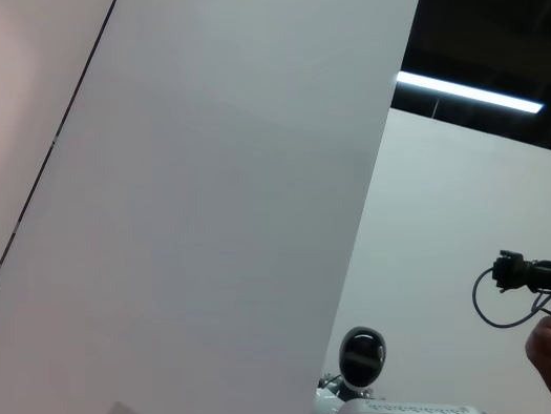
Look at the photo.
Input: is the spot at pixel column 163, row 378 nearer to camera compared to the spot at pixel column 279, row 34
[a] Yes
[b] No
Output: [a]
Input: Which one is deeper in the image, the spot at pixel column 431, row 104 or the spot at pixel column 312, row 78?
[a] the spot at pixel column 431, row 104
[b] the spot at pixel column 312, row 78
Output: [a]
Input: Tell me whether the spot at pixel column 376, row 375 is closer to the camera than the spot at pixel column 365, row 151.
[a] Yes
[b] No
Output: [b]
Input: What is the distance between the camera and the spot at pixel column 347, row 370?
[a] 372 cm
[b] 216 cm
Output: [b]
